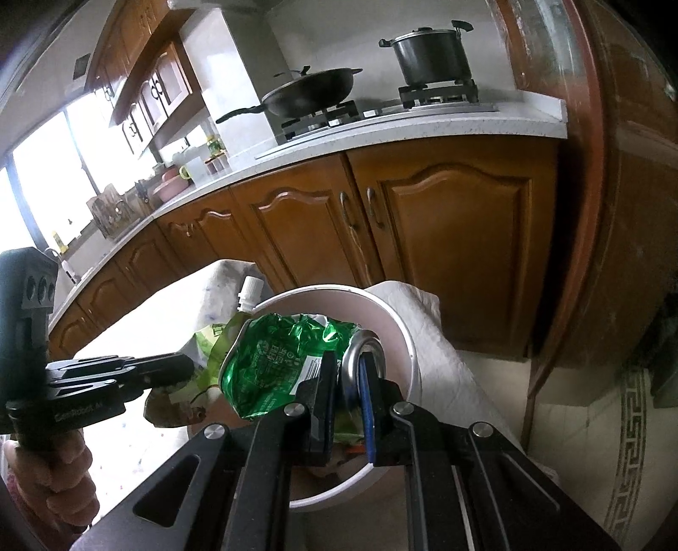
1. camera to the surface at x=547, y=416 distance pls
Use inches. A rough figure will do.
22 inches
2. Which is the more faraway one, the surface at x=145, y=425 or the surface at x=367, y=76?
the surface at x=367, y=76
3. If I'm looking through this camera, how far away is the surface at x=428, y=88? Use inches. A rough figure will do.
22 inches
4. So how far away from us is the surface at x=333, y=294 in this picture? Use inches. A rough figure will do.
10 inches
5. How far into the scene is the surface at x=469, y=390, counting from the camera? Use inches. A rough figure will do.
14 inches
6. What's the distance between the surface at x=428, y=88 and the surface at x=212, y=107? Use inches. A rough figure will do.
39 inches
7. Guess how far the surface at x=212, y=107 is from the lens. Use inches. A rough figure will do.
35 inches
